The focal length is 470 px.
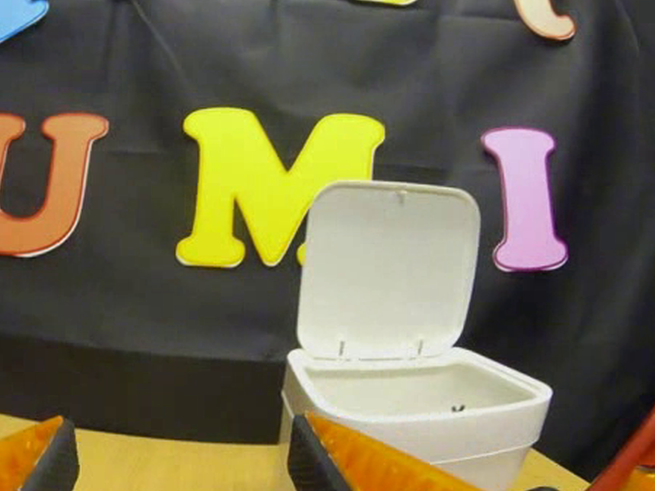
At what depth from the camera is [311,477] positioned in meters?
0.125

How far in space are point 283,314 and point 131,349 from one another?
25.6 cm

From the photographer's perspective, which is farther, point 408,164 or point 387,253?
point 408,164

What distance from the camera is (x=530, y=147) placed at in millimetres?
832

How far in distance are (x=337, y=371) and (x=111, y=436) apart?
454 mm

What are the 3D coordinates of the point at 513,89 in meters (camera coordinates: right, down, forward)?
(0.399, -0.342, 0.848)

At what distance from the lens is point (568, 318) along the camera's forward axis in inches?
32.78

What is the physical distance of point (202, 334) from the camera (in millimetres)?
709

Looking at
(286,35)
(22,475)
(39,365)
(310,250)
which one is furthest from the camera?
(286,35)

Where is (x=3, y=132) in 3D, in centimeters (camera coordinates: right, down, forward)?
(-56.8, -23.5, 66.1)

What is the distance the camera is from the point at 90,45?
71.7 cm

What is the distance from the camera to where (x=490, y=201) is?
813 mm

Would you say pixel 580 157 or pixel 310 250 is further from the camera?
pixel 580 157

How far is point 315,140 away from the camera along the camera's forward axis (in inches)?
31.30

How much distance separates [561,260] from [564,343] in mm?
181

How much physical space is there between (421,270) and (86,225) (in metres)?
0.543

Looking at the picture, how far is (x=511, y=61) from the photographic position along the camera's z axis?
0.861 meters

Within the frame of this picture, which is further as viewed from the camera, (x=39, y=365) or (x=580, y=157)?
(x=580, y=157)

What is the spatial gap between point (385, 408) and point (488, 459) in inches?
7.38

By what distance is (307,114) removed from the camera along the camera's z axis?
798 mm

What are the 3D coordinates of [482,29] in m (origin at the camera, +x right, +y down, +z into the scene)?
(0.368, -0.502, 0.864)

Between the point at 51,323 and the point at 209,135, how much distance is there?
1.486 ft

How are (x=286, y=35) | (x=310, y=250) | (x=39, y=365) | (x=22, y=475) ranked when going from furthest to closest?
(x=286, y=35), (x=39, y=365), (x=310, y=250), (x=22, y=475)
